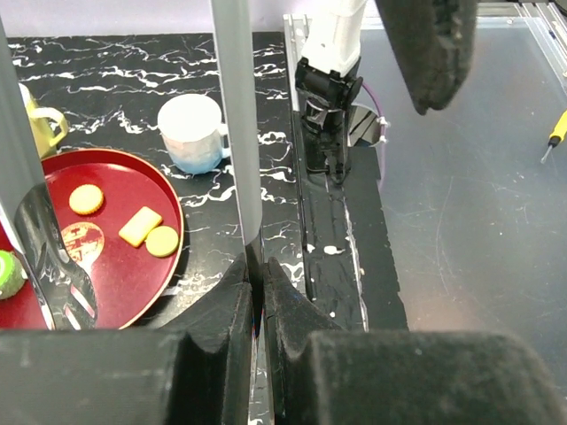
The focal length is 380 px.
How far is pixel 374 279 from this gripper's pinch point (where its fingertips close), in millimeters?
403

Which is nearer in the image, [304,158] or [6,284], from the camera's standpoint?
[6,284]

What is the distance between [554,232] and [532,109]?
0.822 ft

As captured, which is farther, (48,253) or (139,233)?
(139,233)

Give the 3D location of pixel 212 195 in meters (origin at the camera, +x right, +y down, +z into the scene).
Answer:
(-0.108, -0.026, 0.575)

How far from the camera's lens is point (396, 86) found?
2.328 ft

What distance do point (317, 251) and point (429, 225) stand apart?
0.172 m

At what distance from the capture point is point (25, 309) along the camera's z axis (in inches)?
18.47

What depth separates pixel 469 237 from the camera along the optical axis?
564 millimetres

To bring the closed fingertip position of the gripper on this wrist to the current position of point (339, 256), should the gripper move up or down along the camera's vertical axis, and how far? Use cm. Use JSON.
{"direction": "down", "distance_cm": 4.2}

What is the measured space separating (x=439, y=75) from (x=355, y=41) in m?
0.465

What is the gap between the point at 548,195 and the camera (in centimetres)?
60.9

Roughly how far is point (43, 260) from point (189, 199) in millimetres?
468

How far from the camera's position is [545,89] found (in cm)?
72.7

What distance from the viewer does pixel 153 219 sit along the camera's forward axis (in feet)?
1.752

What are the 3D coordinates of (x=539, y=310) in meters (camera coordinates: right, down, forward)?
(0.336, 0.129, 0.517)

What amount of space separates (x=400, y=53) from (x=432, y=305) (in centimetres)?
49.5

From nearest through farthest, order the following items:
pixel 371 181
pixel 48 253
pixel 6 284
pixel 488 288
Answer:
pixel 48 253 < pixel 6 284 < pixel 488 288 < pixel 371 181

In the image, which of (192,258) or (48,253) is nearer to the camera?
(48,253)

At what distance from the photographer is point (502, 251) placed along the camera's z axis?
0.556 metres

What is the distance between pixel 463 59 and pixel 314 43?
461 millimetres

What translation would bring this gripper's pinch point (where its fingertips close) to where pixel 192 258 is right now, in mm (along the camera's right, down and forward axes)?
(-115, 44, 374)

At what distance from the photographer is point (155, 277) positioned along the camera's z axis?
50.2 centimetres

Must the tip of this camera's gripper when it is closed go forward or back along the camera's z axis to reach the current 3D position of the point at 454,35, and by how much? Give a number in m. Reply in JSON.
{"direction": "back", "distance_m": 0.088}

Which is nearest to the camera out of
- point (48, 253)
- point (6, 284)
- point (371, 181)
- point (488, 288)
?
point (48, 253)

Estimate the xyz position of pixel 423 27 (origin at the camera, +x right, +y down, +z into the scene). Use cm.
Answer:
(2.3, -3.1, 6.4)

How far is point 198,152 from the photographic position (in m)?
0.540
